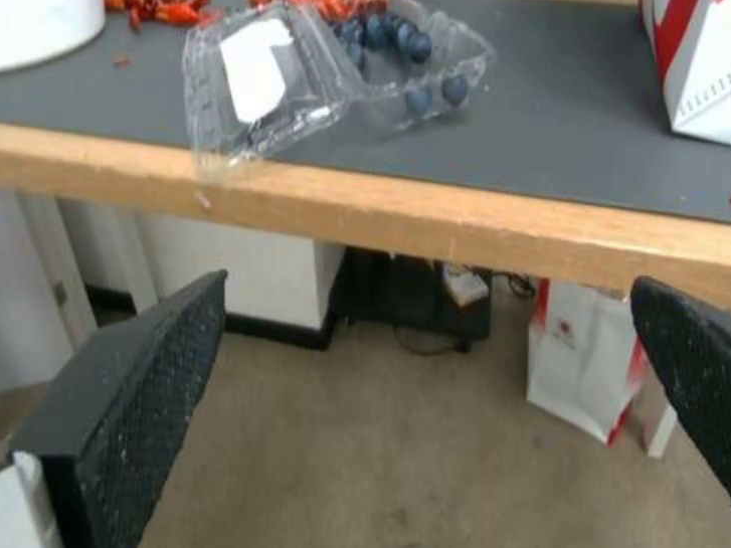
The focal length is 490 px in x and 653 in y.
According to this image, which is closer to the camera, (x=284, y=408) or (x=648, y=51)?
(x=648, y=51)

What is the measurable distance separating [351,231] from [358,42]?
0.195 m

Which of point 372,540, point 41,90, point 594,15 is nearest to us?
point 41,90

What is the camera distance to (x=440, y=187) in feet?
0.967

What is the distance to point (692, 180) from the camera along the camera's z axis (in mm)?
293

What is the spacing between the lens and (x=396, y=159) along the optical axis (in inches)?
12.43

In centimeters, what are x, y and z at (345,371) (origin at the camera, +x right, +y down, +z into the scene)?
(-5.1, 18.6, 124.2)

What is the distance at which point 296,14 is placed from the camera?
0.412m

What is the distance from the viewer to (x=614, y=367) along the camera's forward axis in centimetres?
100.5

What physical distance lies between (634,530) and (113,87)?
1.060m

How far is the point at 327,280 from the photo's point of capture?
1.283 meters

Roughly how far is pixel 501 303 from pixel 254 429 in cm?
72.7

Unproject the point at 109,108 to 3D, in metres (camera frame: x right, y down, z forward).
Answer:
(-0.194, -0.094, 0.373)

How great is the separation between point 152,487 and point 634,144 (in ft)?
1.120

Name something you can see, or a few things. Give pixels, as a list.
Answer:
- clear takeout container [414, 77]

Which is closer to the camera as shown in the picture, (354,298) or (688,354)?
(688,354)

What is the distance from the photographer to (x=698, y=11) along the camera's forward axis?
0.307 m

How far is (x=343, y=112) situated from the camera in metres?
0.309
